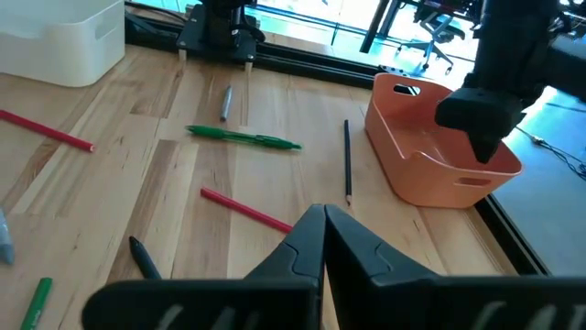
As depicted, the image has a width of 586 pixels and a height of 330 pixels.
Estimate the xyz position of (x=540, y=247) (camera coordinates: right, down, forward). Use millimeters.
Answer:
(1362, 465, 1656)

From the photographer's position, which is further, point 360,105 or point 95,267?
point 360,105

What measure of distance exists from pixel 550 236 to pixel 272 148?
2.103 meters

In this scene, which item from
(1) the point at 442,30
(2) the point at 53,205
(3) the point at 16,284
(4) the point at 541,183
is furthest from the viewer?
(1) the point at 442,30

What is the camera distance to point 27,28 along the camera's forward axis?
40.8cm

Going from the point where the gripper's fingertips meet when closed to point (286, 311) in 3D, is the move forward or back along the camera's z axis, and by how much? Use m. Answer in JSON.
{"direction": "back", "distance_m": 0.074}

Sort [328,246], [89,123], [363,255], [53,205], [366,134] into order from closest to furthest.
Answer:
1. [363,255]
2. [328,246]
3. [53,205]
4. [89,123]
5. [366,134]

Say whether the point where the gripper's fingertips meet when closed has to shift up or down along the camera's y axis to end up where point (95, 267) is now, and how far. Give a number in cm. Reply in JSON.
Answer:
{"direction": "down", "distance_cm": 5.9}

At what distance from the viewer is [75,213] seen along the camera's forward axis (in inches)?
9.85

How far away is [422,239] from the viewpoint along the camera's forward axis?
0.330 metres

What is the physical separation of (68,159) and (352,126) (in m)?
0.360

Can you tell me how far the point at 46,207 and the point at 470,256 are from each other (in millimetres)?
418

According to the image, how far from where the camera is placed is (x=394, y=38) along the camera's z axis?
3433 millimetres

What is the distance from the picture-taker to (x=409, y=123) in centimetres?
49.1

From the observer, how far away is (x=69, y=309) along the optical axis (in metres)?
0.201

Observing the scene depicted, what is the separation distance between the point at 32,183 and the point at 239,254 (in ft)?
0.633

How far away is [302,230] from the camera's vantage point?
82mm

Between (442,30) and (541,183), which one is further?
(442,30)

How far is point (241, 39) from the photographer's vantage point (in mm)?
517

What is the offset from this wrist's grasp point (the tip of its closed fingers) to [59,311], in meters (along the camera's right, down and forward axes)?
(-0.172, 0.080, 0.089)

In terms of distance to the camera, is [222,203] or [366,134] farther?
[366,134]

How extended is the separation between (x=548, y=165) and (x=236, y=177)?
2955mm

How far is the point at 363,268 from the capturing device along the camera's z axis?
6.2 cm

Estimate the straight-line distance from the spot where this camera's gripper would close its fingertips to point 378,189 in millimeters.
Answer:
277

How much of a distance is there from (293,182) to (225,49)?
28.1 cm

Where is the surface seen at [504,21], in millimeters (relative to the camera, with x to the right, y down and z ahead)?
(204, -143, 292)

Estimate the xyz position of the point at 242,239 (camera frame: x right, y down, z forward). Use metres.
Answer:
(-0.052, 0.068, 0.273)
